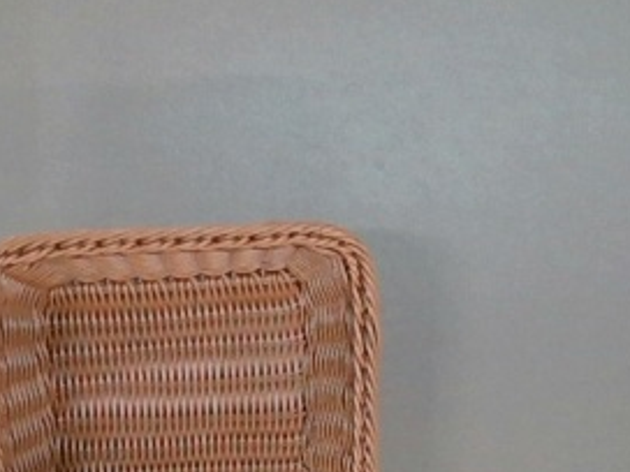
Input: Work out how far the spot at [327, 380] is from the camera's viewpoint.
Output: 57 centimeters
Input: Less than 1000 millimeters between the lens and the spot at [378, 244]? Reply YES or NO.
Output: YES
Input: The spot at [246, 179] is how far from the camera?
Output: 59 centimeters
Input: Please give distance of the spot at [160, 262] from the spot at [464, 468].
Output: 25 centimeters
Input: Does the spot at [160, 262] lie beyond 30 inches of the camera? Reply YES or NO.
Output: NO
